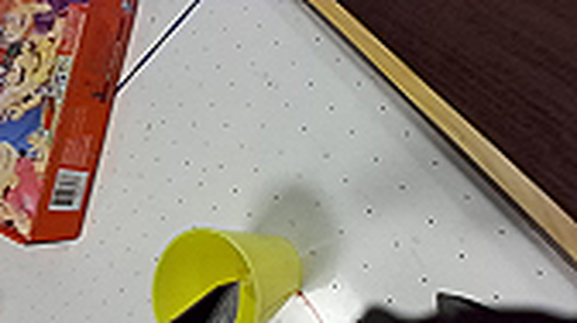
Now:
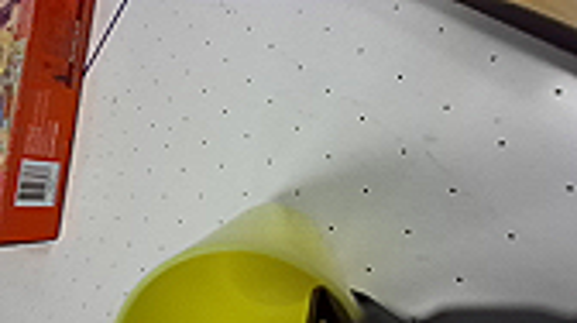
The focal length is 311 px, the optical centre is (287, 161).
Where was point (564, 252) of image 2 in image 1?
out of view
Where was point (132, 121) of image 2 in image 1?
[166, 153]
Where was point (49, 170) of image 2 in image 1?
[79, 178]
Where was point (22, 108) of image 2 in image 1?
[63, 122]
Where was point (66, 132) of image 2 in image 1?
[96, 143]
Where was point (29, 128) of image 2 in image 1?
[67, 141]
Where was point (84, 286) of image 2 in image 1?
[105, 286]
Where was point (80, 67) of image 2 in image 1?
[114, 84]
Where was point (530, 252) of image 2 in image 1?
out of view
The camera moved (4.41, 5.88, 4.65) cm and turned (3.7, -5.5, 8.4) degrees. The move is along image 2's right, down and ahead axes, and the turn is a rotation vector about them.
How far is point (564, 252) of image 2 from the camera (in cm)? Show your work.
Match in image 1: out of view, so can't triangulate
Depth by eye ≈ 10.8 cm
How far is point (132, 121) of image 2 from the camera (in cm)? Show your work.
Match in image 1: (166, 153)
Lens distortion: small
Without the rotation = (166, 153) rotated by (-3.7, 5.5, -8.4) degrees = (200, 188)
Parallax in x = 200 - 132 = 68 px
Pixels from centre = 200 - 287 = -87 px
Depth = (focal length × move right - pixels from centre × move ahead) / parallax = (311 × 4.41 - (-87) × 4.65) / 68 = (1371.51 - (-404.55)) / 68 = 1776.06 / 68 = 26.1 cm
